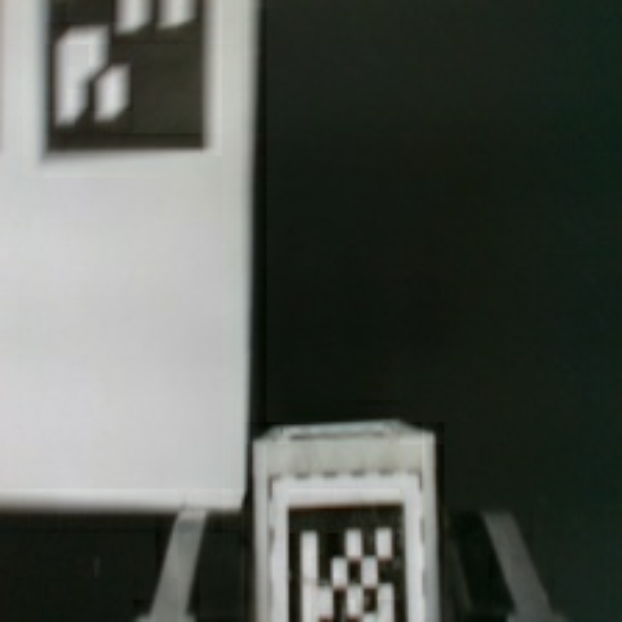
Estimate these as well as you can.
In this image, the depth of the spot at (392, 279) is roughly 0.12 metres.
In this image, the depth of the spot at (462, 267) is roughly 0.11 metres.
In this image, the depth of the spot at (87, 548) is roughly 0.13 metres.
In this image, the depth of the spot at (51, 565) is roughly 0.14 metres.
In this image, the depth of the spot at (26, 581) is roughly 0.14 metres.
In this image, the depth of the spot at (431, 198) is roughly 0.11 metres.
